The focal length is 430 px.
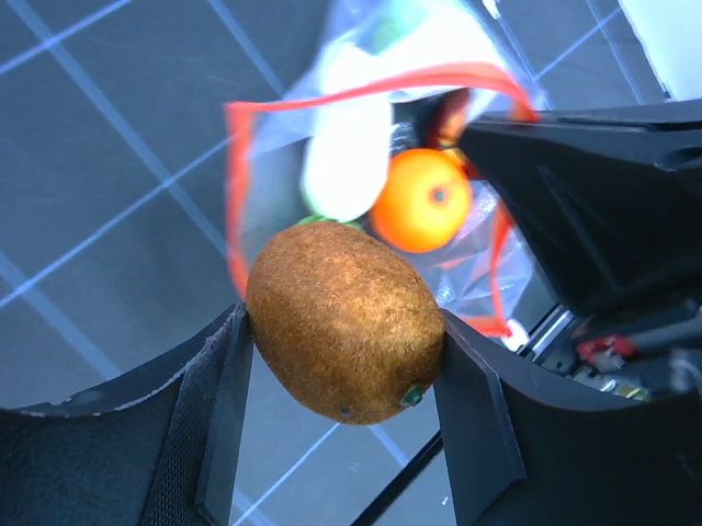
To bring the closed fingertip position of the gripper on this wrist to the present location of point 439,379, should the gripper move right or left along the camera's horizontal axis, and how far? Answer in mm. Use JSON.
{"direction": "right", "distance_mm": 30}

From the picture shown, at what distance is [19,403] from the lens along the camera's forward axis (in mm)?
264

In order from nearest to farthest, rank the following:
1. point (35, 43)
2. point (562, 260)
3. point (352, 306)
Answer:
1. point (352, 306)
2. point (562, 260)
3. point (35, 43)

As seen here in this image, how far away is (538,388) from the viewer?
0.078 metres

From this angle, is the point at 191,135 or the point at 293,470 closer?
the point at 191,135

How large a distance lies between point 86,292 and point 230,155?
0.131m

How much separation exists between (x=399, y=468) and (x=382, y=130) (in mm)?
268

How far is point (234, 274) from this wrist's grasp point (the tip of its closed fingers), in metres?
0.177

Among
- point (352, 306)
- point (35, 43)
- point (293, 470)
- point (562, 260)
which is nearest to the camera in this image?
point (352, 306)

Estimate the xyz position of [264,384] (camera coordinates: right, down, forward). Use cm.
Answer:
(-6.4, 8.7, 31.6)

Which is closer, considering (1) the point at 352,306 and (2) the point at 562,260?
(1) the point at 352,306

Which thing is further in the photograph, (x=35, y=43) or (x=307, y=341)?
(x=35, y=43)

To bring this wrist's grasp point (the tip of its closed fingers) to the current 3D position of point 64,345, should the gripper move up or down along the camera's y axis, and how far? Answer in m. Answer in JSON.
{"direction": "down", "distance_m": 0.033}

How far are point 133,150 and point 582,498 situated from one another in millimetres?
305

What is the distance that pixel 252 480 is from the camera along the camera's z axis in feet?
1.031

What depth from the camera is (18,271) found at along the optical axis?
0.861 feet

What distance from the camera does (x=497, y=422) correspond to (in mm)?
82

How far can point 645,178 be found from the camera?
0.368ft

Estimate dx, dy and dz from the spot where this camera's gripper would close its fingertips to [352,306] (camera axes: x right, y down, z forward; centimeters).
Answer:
(0.3, -0.8, -4.0)

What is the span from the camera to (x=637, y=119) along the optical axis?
12.4 cm

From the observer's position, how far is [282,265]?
0.122 metres

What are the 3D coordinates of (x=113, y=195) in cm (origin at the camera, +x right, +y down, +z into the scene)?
(-15.6, -4.6, 27.9)

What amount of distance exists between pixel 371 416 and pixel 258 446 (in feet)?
0.770

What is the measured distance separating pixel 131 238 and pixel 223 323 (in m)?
0.198

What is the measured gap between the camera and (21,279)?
10.36 inches

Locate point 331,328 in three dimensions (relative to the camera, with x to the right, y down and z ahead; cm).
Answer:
(-0.5, 1.6, 10.8)

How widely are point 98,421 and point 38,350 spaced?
271mm
